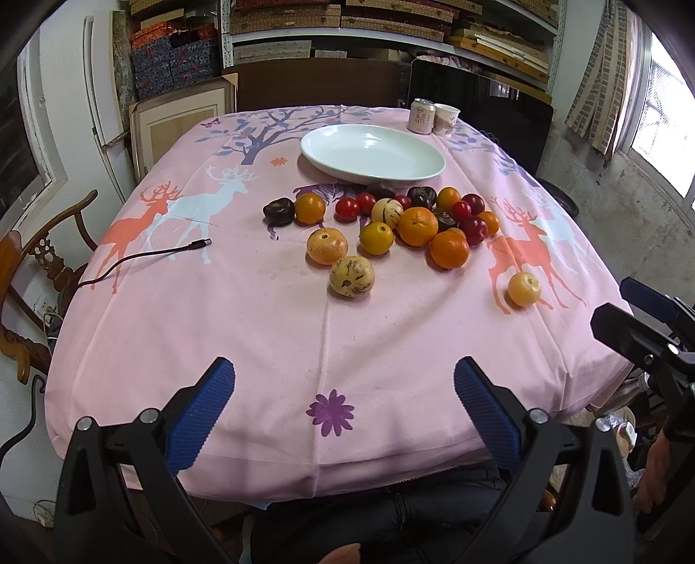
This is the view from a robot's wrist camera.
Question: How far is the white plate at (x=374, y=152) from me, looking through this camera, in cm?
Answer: 47.0 centimetres, roughly.

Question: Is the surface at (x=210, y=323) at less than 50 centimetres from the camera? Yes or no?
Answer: yes

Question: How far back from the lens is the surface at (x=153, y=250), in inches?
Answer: Close to 11.0 inches.

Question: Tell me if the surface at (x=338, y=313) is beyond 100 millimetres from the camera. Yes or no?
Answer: yes

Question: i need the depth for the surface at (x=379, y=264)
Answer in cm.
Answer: Looks like 29.3 centimetres.

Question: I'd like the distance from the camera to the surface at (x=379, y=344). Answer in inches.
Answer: 8.9 inches, roughly.

